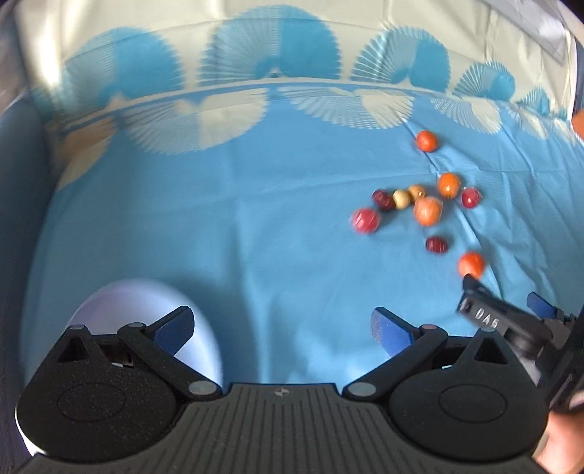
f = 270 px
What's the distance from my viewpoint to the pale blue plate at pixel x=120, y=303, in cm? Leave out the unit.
24.4

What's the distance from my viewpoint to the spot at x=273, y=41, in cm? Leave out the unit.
38.0

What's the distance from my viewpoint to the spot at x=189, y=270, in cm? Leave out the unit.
28.6

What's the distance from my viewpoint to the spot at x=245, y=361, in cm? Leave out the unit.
23.5

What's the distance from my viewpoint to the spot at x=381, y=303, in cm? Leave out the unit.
26.6

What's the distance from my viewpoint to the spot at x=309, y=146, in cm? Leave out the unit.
38.1

